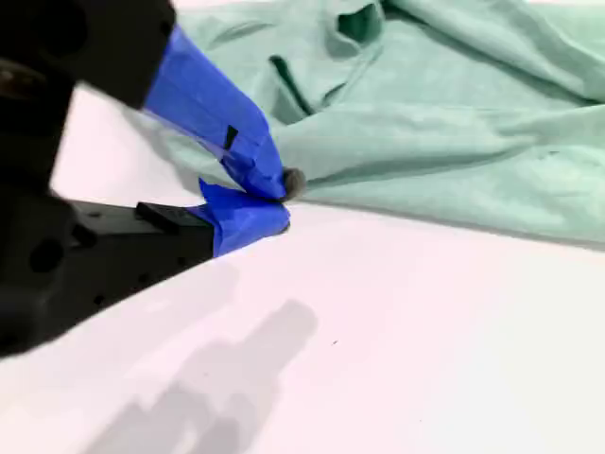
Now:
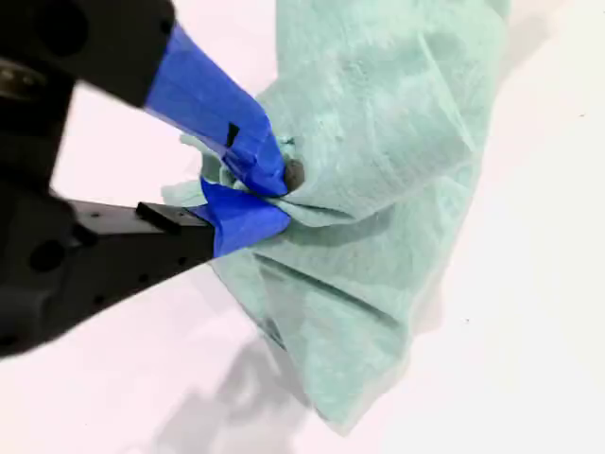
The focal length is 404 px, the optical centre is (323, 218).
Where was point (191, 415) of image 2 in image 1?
[106, 338]
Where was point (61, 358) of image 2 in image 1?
out of view
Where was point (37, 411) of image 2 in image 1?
out of view
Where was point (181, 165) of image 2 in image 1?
[124, 128]
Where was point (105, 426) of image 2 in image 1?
out of view
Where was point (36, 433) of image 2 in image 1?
out of view
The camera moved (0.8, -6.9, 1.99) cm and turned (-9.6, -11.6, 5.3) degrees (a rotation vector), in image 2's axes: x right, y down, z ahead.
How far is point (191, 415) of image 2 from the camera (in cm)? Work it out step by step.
In image 1: (106, 338)
Lens distortion: too large to triangulate
Estimated depth ≈ 19.7 cm
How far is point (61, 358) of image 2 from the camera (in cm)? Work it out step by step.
In image 1: out of view, so can't triangulate
Estimated depth ≈ 24.8 cm
